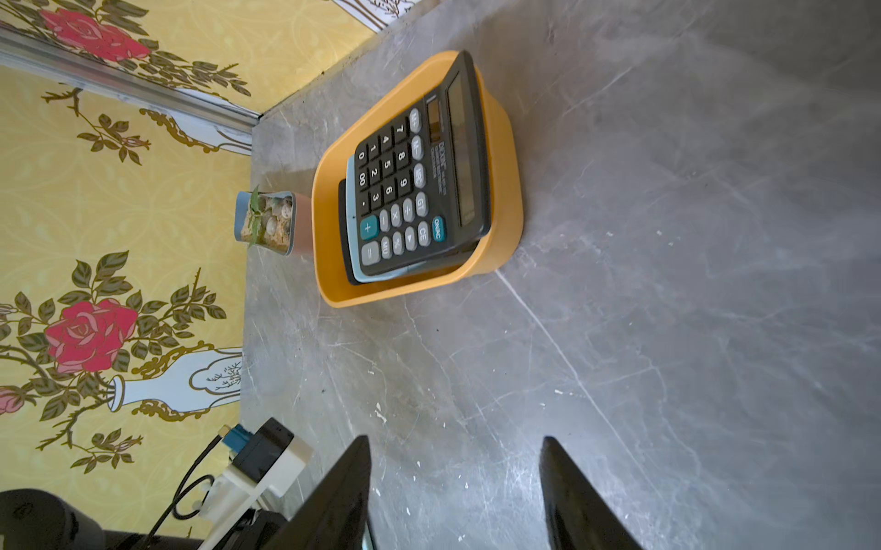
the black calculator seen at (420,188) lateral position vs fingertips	left: 2.4 cm
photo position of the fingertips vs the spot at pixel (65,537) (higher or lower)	higher
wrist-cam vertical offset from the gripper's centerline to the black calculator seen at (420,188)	up: 3.8 cm
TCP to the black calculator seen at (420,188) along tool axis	18.1 cm
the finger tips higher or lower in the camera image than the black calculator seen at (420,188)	lower
